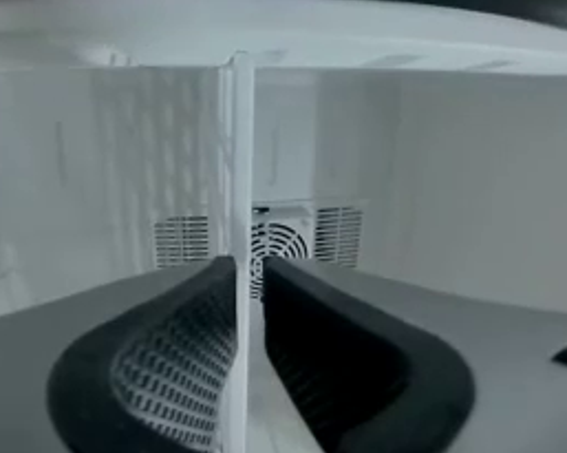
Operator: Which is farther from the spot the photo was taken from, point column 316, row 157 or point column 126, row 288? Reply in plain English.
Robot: Point column 316, row 157.
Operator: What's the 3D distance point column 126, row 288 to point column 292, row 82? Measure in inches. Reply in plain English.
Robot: Roughly 8.0 inches in a straight line.
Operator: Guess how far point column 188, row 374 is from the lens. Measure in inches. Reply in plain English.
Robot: I'd say 3.7 inches.
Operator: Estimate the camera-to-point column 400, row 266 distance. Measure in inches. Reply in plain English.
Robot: It's about 12.4 inches away.
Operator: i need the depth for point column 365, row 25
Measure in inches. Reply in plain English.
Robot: It's roughly 2.1 inches from the lens.
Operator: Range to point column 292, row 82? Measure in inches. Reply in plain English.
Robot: Estimated at 9.5 inches.
